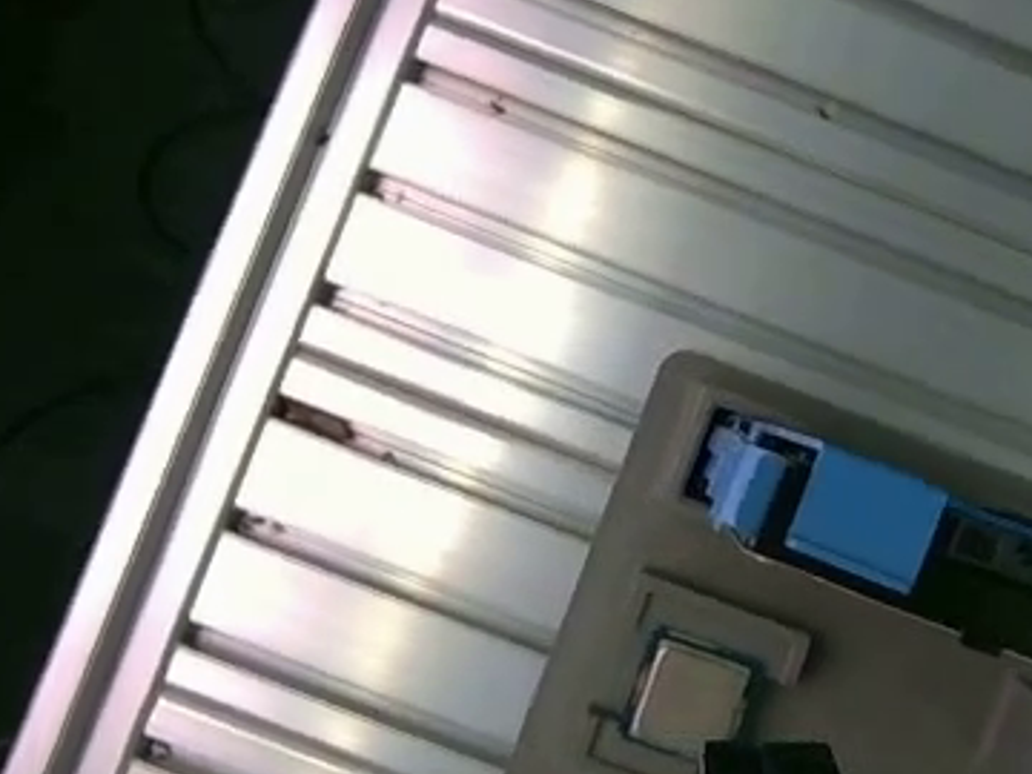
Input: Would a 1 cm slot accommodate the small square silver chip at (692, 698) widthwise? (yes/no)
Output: no
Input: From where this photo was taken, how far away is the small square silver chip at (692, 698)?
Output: 35 cm
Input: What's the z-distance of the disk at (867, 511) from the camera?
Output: 22 cm
